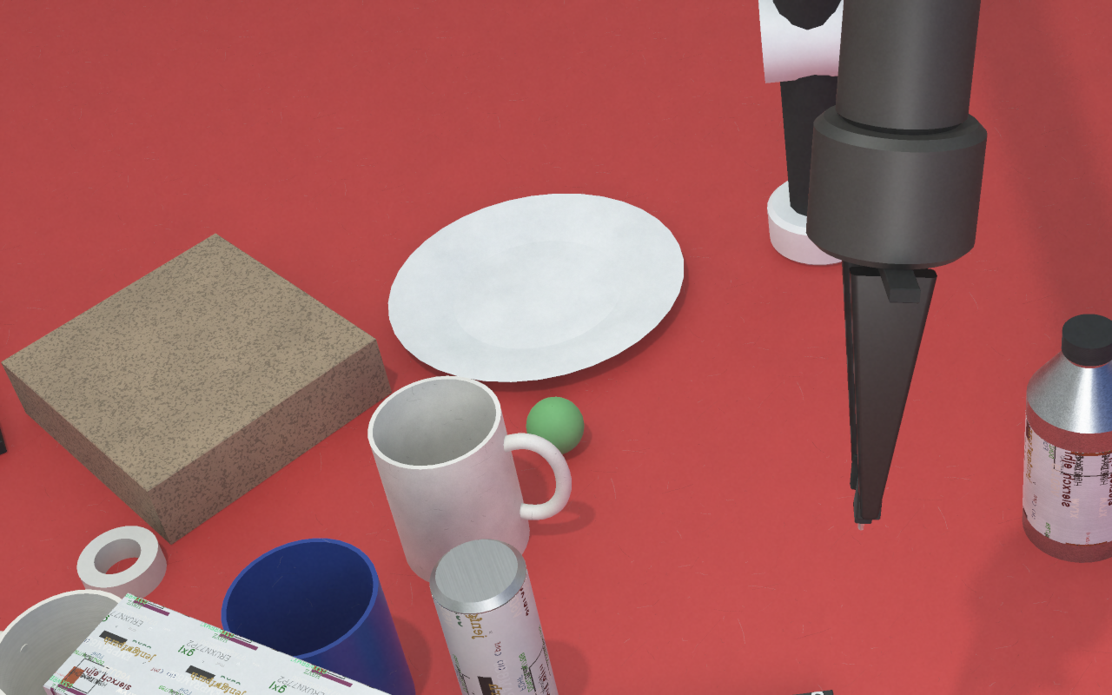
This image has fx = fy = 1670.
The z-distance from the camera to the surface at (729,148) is 140 centimeters.
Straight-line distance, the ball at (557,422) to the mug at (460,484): 13 centimeters.
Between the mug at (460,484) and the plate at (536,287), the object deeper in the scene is the plate.
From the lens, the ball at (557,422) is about 112 centimeters away.
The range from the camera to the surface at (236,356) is 120 centimeters.
